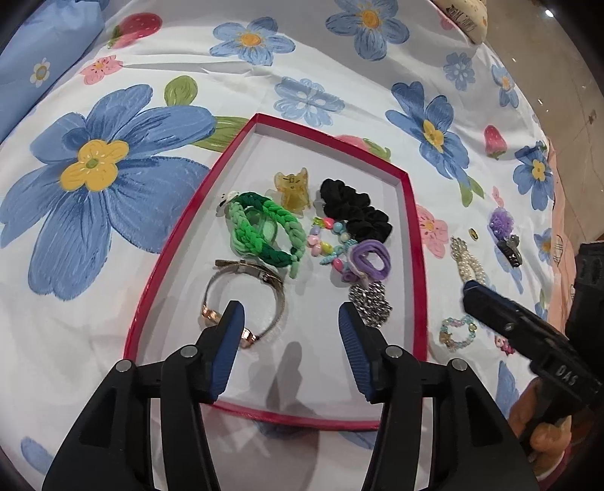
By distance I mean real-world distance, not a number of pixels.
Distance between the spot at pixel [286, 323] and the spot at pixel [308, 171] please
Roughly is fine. 17 centimeters
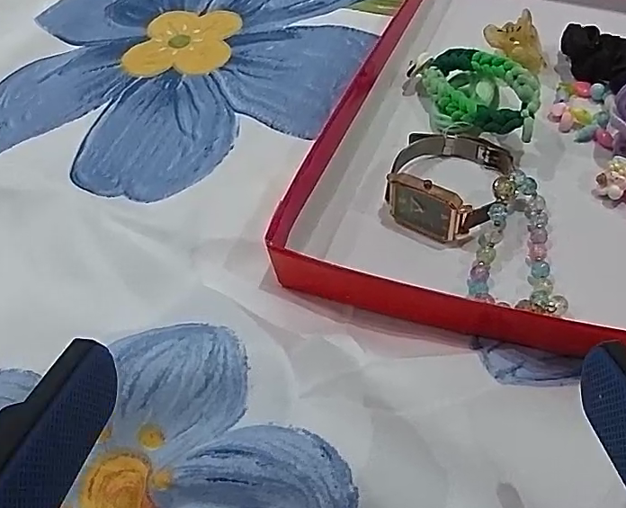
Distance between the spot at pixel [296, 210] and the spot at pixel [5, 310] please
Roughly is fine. 14 centimeters
